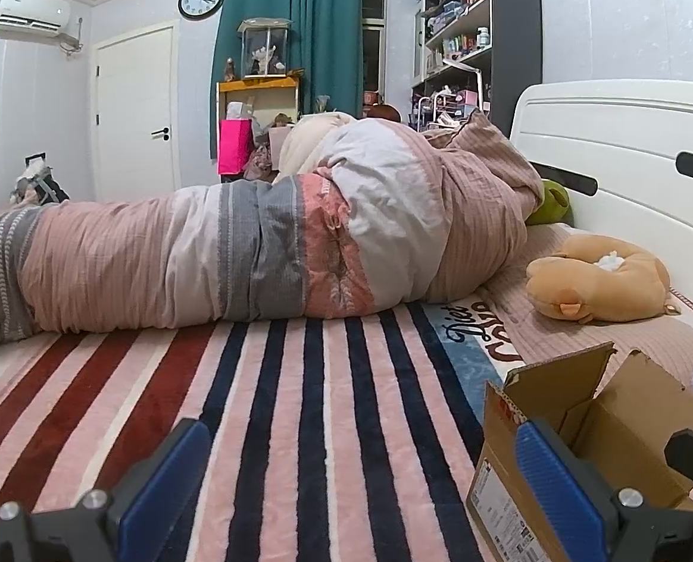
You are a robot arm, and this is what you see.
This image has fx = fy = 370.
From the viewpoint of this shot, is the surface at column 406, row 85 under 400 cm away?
yes

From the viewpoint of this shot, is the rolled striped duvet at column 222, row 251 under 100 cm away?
yes

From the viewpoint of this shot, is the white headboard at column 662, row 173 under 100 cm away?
yes

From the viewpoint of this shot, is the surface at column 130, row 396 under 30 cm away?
no

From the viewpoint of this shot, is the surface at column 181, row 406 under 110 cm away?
yes

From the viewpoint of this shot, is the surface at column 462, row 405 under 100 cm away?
yes

